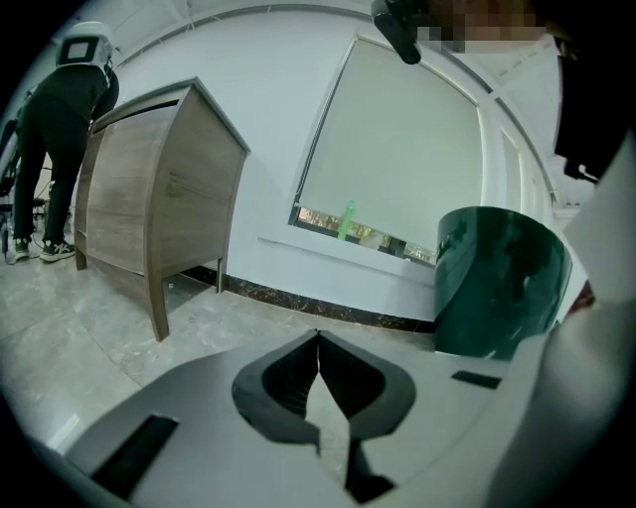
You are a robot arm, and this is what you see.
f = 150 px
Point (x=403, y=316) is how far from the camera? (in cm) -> approximately 84.8 centimeters
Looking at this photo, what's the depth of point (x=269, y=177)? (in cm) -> approximately 68.6 centimeters
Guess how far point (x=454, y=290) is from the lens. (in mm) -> approximately 531 millimeters
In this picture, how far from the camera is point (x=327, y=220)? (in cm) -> approximately 102.8 centimeters
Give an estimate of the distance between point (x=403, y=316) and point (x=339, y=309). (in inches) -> approximately 17.3 inches
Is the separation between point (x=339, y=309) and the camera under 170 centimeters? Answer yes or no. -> yes
